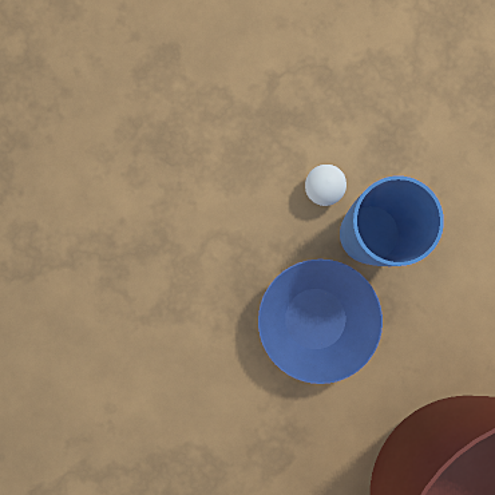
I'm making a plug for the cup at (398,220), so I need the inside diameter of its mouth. About 68 millimeters.
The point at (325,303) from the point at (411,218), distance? About 115 millimeters.
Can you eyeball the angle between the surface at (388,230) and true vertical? About 89 degrees.
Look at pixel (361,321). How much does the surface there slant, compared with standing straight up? About 40 degrees.
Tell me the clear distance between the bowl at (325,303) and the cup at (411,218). About 10 millimeters.
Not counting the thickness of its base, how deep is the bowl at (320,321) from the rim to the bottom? About 33 millimeters.
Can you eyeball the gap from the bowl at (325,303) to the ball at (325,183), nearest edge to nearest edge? About 55 millimeters.
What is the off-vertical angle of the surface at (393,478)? About 8 degrees.
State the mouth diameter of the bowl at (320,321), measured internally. About 114 millimeters.
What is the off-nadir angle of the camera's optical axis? About 5 degrees.
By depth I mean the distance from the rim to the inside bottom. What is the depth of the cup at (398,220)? About 90 millimeters.
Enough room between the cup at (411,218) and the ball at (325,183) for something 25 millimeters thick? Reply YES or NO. NO.
